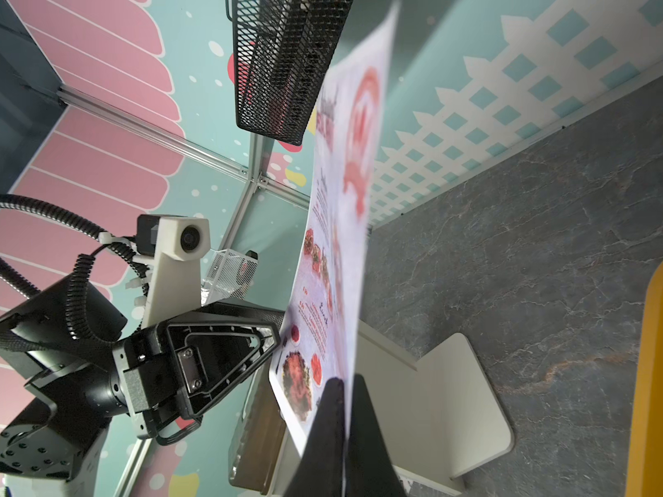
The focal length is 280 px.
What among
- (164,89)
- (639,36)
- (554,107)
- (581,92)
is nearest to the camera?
(639,36)

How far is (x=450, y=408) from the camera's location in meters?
0.383

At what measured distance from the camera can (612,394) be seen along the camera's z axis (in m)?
0.239

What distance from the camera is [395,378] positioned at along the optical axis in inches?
15.53

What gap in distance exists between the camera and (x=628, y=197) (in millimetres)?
272

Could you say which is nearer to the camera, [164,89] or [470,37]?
[470,37]

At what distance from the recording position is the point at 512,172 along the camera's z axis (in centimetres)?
43.0

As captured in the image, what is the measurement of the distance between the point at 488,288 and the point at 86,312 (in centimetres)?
46.2

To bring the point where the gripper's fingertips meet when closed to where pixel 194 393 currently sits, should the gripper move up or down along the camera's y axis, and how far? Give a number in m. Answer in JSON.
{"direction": "down", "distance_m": 0.047}

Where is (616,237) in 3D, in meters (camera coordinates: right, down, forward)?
(0.293, -0.011, 0.271)

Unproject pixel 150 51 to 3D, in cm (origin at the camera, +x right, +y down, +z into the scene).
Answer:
(-36.1, -36.9, 56.6)

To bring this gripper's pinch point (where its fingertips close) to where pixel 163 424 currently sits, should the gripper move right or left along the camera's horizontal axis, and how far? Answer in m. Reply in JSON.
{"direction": "left", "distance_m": 0.119}

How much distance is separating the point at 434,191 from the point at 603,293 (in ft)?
1.453

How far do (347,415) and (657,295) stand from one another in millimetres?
241

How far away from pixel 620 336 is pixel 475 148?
0.370 meters

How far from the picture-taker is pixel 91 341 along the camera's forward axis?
232mm

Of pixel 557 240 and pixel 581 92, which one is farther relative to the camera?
pixel 581 92

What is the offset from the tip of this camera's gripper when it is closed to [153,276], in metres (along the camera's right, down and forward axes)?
(-0.139, -0.028, 0.122)

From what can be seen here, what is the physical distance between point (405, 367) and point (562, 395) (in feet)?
0.641

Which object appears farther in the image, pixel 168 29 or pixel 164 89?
pixel 164 89

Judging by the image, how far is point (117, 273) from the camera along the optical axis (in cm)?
74.8

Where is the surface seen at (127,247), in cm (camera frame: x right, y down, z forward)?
(-16.8, -0.1, 23.8)

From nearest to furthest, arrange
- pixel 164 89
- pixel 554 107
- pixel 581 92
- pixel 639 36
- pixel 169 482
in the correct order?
pixel 639 36, pixel 581 92, pixel 554 107, pixel 164 89, pixel 169 482

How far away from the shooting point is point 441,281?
20.03 inches

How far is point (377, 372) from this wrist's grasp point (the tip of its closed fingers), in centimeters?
30.4

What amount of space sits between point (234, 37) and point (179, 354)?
240 millimetres

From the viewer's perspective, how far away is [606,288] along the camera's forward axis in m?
0.266
